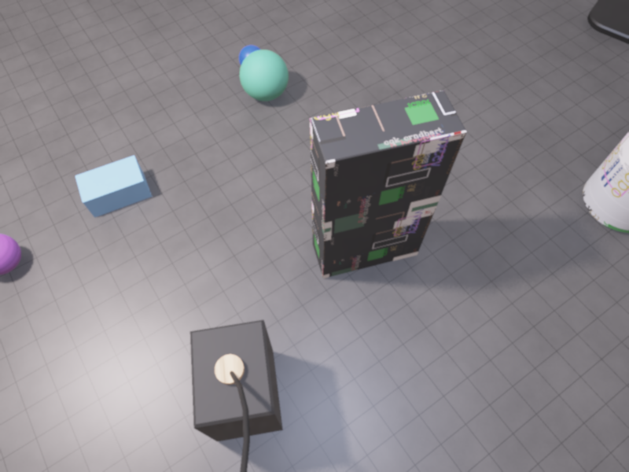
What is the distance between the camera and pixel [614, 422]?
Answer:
39.9 centimeters
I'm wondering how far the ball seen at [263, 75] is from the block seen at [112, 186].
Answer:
20.2 centimeters
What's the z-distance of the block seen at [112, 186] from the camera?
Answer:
48.3 centimeters
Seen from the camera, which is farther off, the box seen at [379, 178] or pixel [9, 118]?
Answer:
Pixel [9, 118]
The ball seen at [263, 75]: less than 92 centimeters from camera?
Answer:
Yes
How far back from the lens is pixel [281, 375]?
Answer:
41.9 centimeters
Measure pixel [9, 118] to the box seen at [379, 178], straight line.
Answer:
47.8 centimeters
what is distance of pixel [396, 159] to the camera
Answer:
32.2 centimeters
